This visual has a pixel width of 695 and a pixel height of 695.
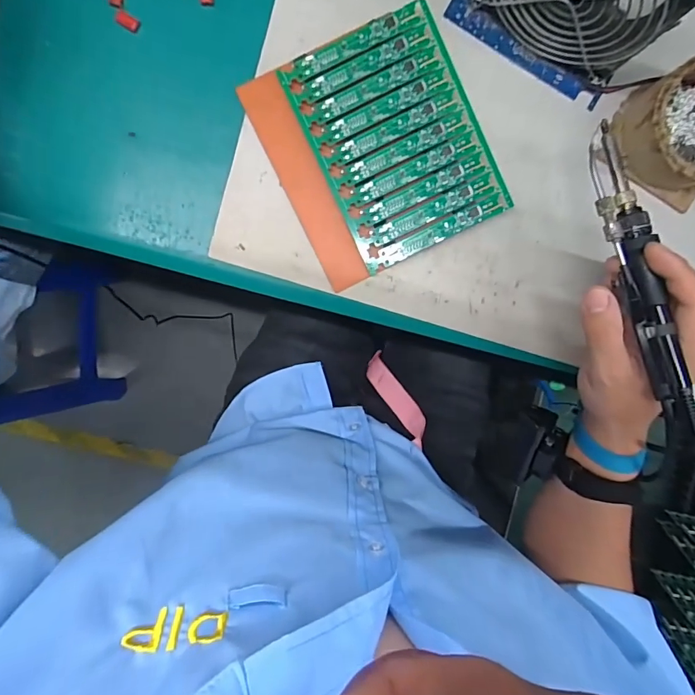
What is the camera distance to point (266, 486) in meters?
0.355

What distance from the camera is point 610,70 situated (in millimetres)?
299

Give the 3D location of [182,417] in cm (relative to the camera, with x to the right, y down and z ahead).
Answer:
(-41.8, 17.5, 112.2)

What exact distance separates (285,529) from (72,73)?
1.224 feet

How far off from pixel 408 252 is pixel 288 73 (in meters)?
0.159

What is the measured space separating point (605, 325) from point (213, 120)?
1.048 feet

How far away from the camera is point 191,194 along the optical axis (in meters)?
0.337

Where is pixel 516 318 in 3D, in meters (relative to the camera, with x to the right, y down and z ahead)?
(0.139, -0.025, 0.355)

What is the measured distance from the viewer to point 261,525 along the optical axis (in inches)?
12.26

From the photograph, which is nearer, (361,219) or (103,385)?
(361,219)

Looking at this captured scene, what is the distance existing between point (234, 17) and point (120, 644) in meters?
0.405

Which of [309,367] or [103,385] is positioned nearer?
[309,367]

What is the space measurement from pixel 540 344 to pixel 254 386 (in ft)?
1.063

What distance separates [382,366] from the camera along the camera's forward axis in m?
0.595

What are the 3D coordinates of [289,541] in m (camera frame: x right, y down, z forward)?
(-0.039, 0.132, 0.305)

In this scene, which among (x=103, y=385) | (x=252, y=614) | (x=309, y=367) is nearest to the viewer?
(x=252, y=614)

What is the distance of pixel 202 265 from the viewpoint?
0.349 metres

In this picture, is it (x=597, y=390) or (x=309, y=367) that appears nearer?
(x=597, y=390)

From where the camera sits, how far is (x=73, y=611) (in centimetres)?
21.3

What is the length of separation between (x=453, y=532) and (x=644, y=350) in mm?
221

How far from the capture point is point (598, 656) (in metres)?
0.287

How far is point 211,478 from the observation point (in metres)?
0.338

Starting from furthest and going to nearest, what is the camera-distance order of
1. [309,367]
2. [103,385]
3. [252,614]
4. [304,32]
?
[103,385] → [309,367] → [304,32] → [252,614]
